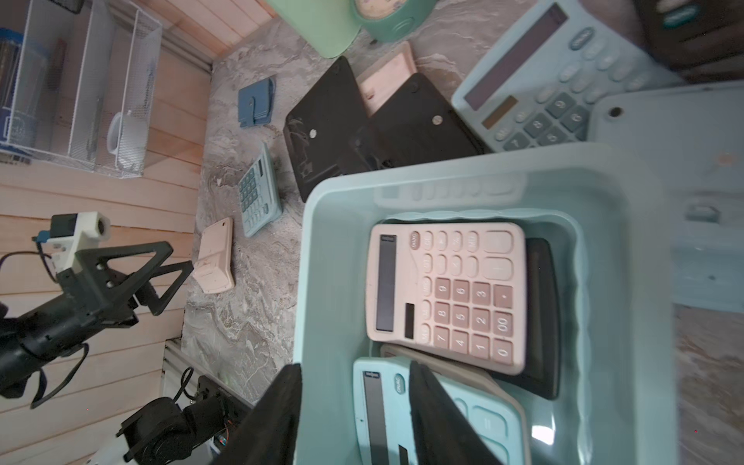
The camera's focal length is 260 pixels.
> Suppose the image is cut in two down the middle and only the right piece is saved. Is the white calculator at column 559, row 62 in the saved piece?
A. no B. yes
B.
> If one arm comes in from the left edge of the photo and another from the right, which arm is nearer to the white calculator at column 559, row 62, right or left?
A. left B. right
B.
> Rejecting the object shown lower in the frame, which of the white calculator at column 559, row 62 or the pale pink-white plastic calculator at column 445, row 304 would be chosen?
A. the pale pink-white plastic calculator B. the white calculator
B.
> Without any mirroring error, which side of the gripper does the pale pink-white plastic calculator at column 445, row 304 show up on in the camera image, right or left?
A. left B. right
B.
